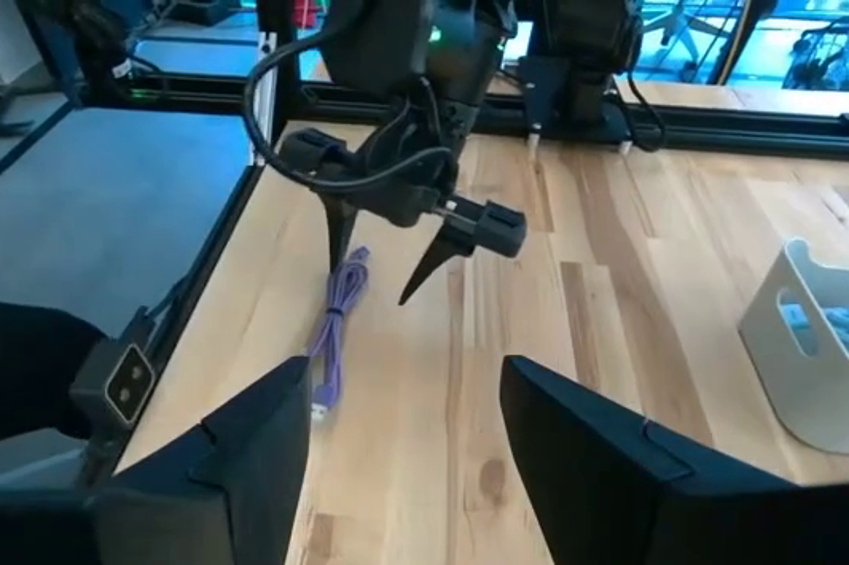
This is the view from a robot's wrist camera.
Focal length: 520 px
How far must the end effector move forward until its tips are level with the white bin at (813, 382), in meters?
0.20 meters
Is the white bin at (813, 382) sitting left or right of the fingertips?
Right
